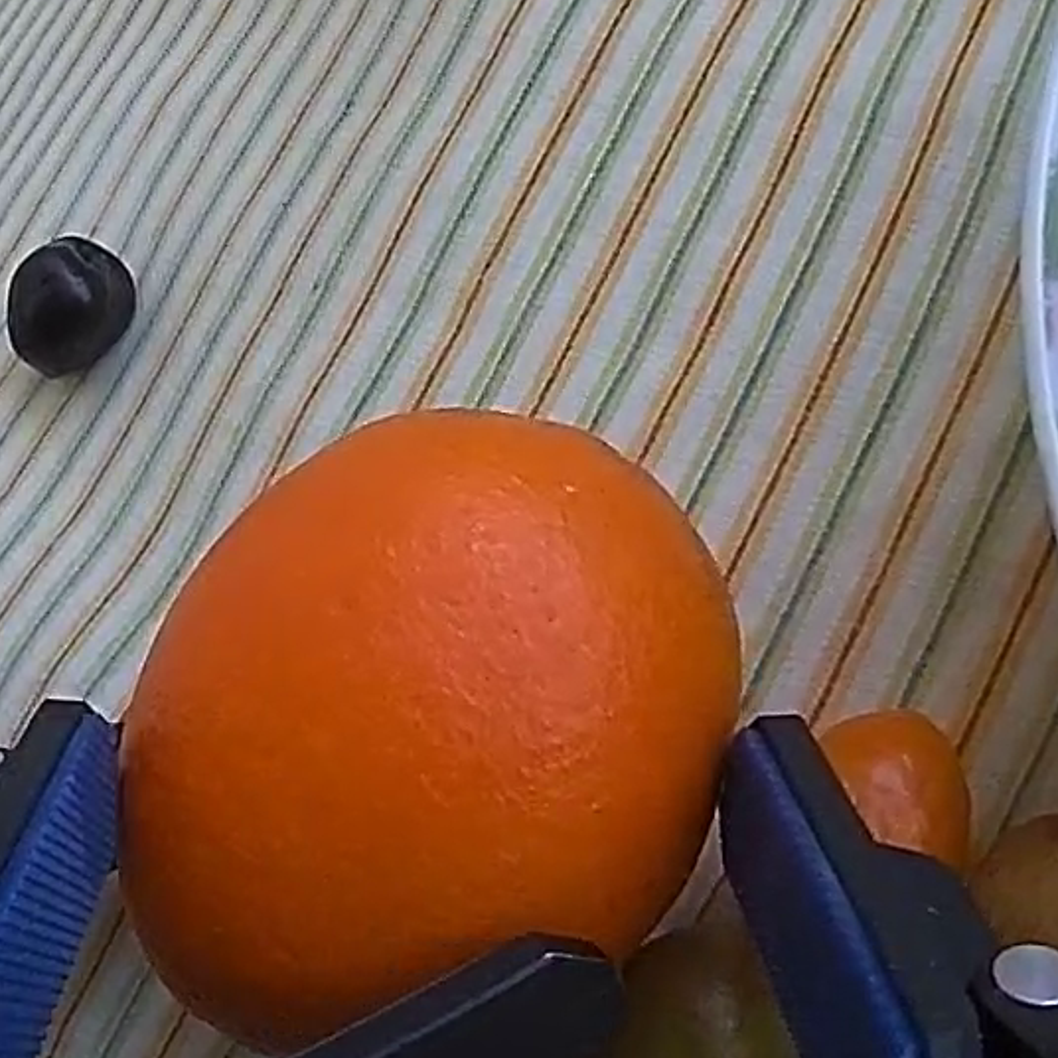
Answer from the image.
> Ranked by vertical place in the image, with rank 1 nearest the top edge, which of the big orange at column 431, row 719 or the dark plum has the higher-numbered rank?
The big orange
> If the arm drove the camera straight at either of the big orange at column 431, row 719 or the dark plum at the same speed, which would leave less time to stop before impact?
The big orange
> If the big orange at column 431, row 719 were knocked directly away from the dark plum, would it slide toward the right or left edge of the picture?
Right
> A laser rangefinder at the camera fires one pulse that strikes both the dark plum and the big orange at column 431, row 719. Does the reflection off the dark plum come back earlier?
No
> If the image were spun half a turn in its own plane, would the big orange at column 431, row 719 lie to the right or left of the dark plum?
Left
